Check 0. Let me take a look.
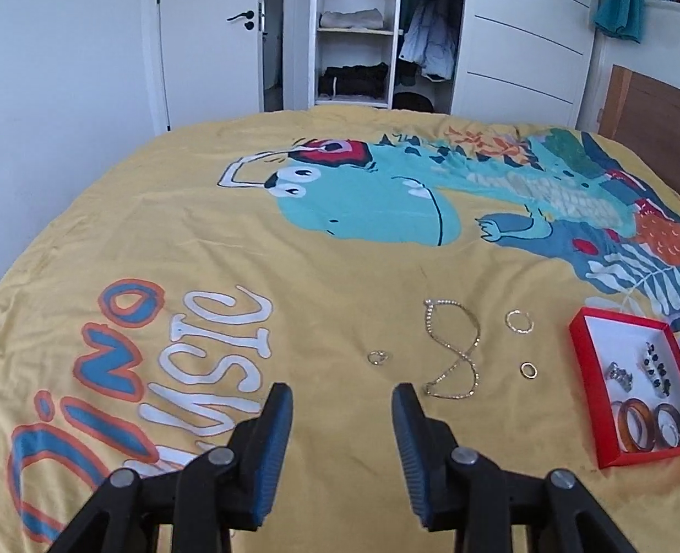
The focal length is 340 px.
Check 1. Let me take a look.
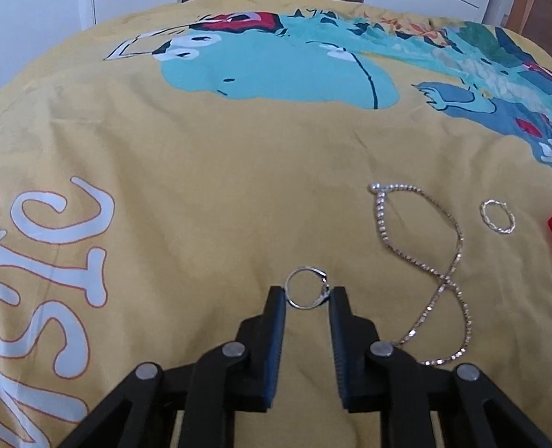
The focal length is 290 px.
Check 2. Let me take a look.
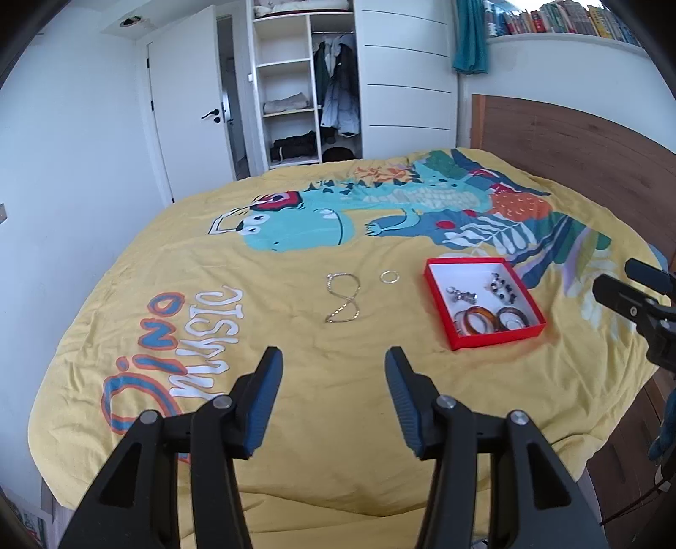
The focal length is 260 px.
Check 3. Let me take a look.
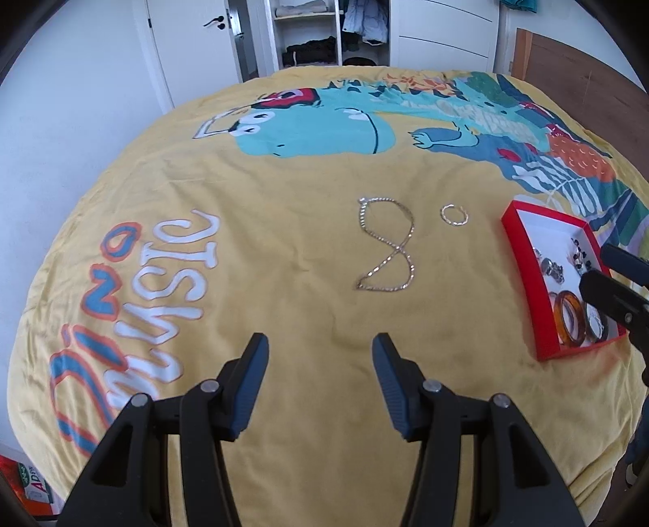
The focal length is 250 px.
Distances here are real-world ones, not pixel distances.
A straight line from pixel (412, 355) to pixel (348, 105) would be 584 mm long.
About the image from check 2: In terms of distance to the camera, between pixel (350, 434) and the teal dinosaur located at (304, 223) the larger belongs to the teal dinosaur located at (304, 223).
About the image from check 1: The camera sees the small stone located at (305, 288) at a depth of 153 mm.
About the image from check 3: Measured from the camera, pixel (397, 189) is 317 mm away.
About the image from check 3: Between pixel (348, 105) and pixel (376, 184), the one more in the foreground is pixel (376, 184).
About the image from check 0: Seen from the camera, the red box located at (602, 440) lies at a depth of 243 mm.
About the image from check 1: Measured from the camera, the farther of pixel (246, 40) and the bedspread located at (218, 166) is pixel (246, 40).
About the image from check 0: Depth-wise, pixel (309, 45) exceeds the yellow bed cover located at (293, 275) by 792 mm.
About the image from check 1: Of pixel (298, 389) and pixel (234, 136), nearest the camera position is pixel (298, 389).
